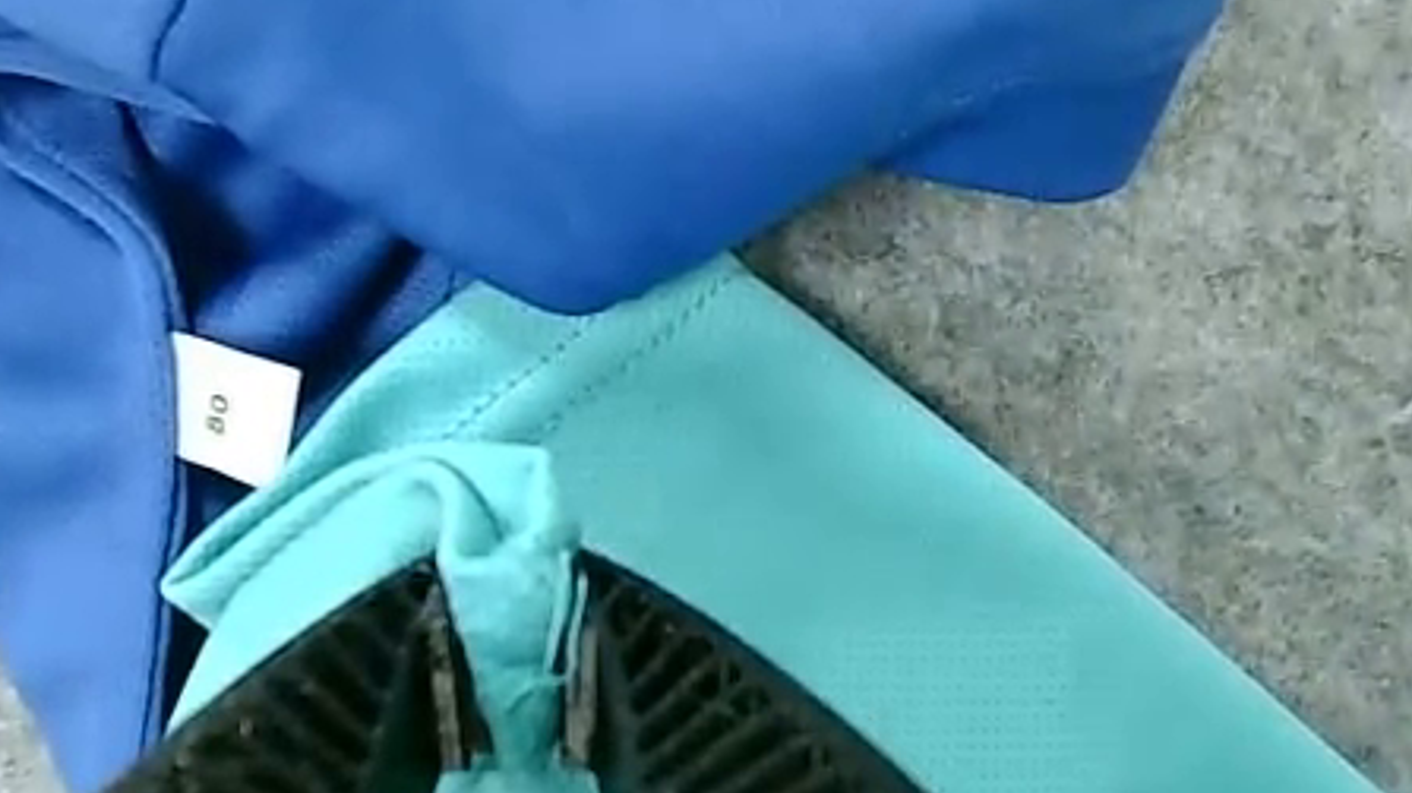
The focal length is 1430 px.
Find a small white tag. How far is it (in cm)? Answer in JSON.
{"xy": [232, 396], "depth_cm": 15.4}
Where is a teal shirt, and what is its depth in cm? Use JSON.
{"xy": [690, 431], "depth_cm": 16.1}
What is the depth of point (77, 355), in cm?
16.0
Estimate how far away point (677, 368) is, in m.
0.159
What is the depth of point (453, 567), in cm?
13.1
